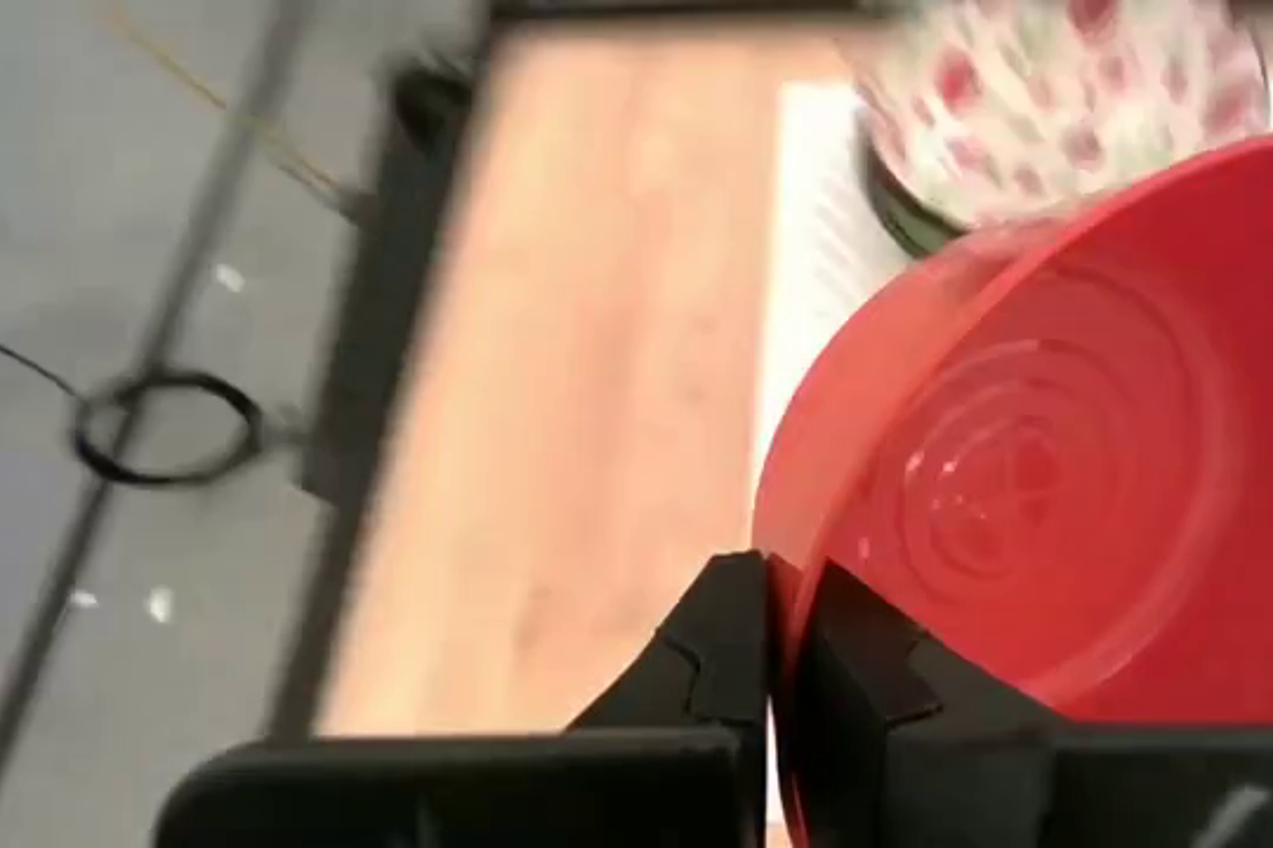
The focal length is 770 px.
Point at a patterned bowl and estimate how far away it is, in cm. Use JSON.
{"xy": [1038, 97], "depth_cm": 27.6}
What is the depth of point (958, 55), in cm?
27.3
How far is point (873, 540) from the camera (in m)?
0.13
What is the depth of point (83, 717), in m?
1.45
